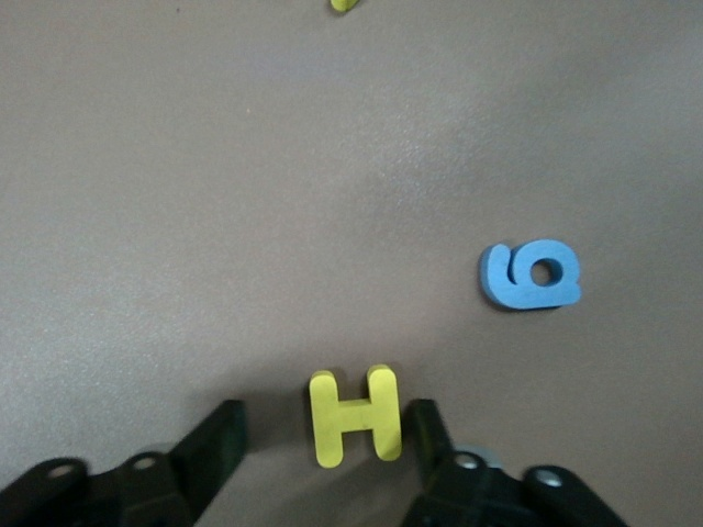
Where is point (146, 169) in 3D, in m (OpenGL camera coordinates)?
(-0.072, 0.034, -0.146)

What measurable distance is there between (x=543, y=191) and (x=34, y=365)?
0.615 feet

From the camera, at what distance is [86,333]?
5.73 inches

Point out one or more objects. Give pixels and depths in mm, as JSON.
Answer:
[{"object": "blue letter", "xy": [531, 276], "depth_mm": 150}]

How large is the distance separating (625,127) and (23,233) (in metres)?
0.215

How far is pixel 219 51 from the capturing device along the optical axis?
14.8 cm

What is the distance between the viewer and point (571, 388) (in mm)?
152

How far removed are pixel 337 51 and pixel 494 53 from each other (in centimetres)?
5.6

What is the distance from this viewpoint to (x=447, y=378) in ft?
0.492

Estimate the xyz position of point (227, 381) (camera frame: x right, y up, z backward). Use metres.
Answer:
(-0.044, -0.039, -0.147)

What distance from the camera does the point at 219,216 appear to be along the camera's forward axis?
0.147 metres

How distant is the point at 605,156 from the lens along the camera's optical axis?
15.3cm

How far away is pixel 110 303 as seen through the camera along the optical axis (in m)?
0.146

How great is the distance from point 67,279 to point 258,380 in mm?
74

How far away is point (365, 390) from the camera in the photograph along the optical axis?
14.9 cm
